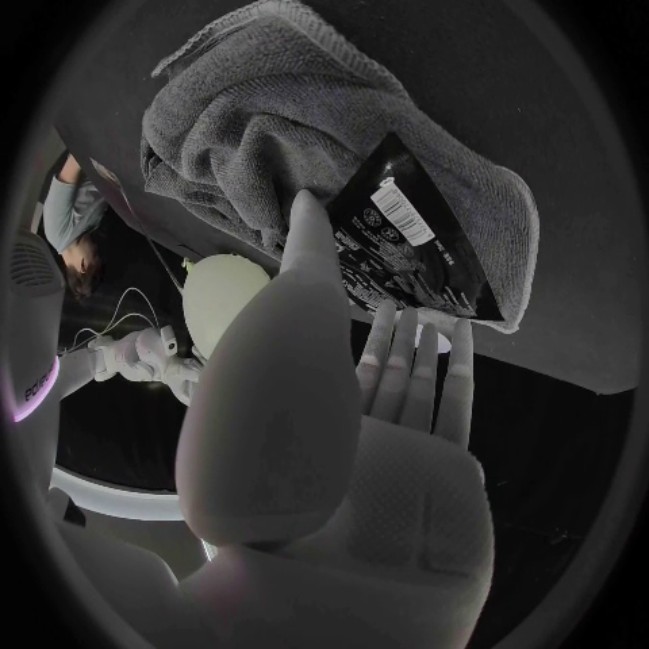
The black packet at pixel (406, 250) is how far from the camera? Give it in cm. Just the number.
9.7
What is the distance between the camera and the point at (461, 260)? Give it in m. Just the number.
0.082
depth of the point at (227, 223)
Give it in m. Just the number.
0.141
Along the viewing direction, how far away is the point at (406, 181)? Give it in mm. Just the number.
62
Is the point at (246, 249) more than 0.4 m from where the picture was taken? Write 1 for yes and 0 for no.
0
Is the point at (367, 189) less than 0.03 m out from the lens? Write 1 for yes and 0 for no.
0
